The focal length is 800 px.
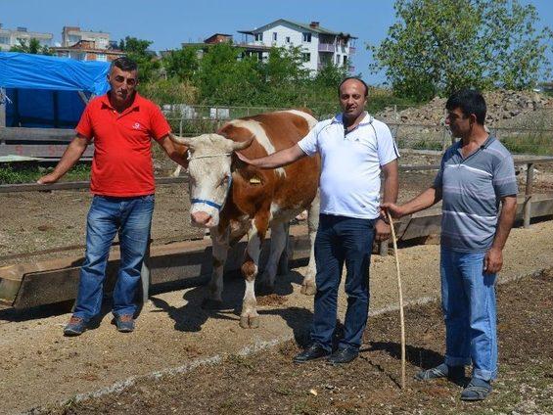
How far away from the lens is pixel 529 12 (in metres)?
32.6

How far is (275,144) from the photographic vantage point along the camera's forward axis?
7.30m

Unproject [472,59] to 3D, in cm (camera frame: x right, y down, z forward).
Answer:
(763, -578, 3099)

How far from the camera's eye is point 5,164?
16641mm

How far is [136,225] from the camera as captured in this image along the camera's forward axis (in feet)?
20.3

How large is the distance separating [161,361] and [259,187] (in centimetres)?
181

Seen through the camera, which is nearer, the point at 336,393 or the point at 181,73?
the point at 336,393

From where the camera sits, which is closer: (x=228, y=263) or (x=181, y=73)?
(x=228, y=263)

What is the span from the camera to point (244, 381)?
5.49 metres

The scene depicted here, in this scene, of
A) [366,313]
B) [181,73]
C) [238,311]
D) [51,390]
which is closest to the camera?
[51,390]

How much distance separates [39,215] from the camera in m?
12.5

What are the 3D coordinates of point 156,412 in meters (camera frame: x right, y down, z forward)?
(-0.73, 1.25, 4.85)

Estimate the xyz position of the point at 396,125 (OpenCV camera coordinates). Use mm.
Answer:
(4002, -2717, 26463)

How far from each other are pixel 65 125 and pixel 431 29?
15.6m

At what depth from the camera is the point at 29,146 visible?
17.7 m

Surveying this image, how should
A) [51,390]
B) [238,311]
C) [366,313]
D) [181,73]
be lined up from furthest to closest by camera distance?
1. [181,73]
2. [238,311]
3. [366,313]
4. [51,390]

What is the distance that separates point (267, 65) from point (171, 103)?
4034 cm

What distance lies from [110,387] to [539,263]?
21.4 ft

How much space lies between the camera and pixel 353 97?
18.3 feet

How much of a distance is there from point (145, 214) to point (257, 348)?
1.36 meters

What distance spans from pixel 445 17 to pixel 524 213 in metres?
20.5

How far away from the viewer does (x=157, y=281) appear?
738cm
